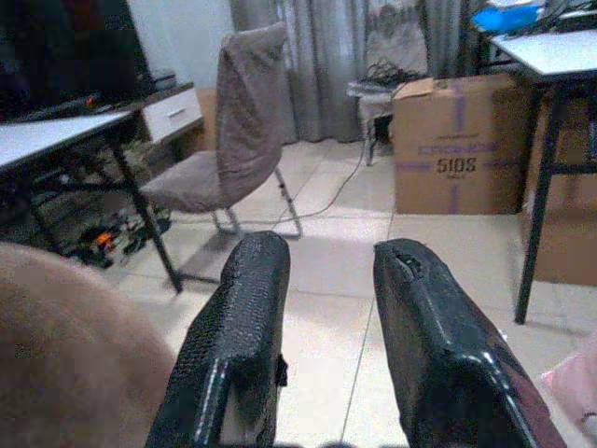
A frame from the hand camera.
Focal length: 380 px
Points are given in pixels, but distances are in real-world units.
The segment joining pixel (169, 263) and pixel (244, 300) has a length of 143 cm.
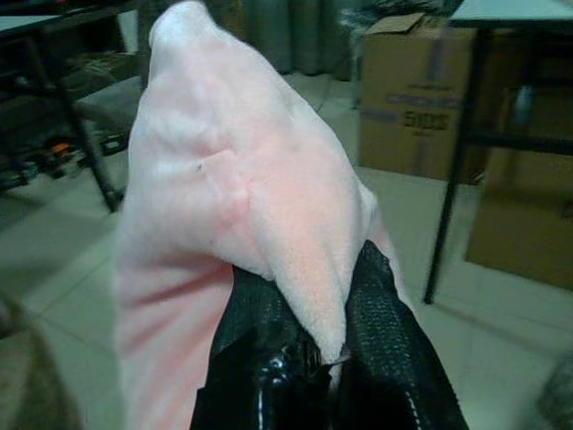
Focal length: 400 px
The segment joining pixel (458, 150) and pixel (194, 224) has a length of 82 cm.
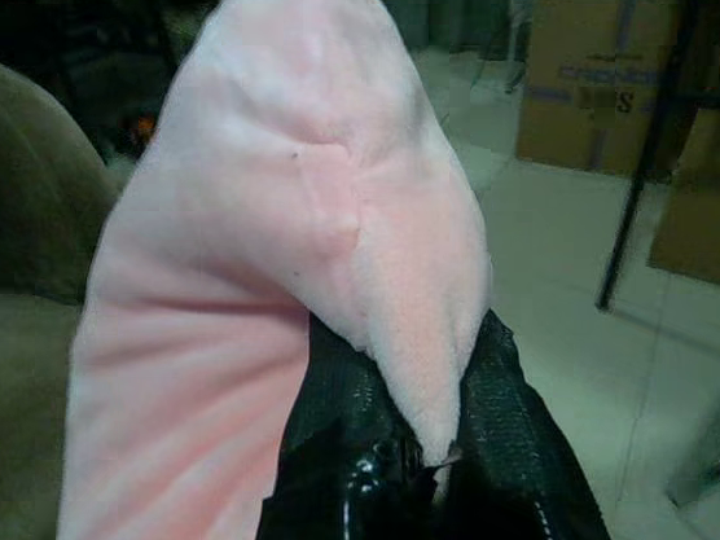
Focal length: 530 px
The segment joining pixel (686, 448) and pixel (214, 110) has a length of 99 cm.
